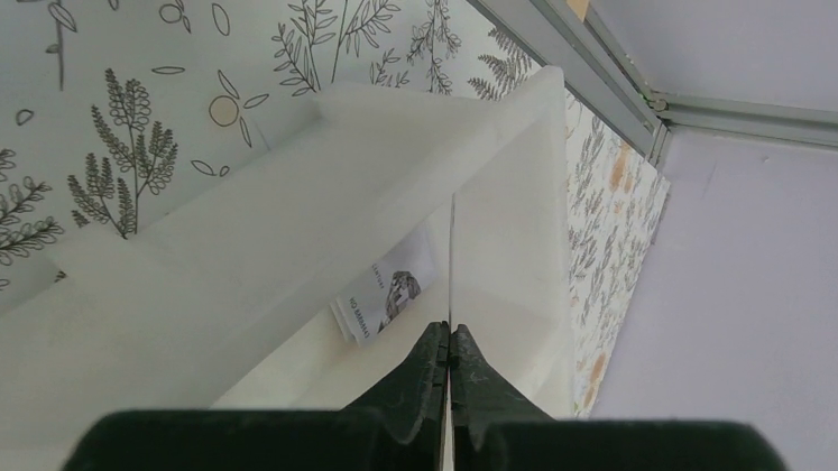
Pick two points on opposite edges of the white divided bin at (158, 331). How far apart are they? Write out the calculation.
Real span: about 17.2 cm
Edge pixels: (1, 318), (566, 234)
Span in the image = sqrt((566 - 1)^2 + (318 - 234)^2) = 571 px
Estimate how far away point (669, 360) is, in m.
0.578
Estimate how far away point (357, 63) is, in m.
0.182
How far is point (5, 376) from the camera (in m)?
0.112
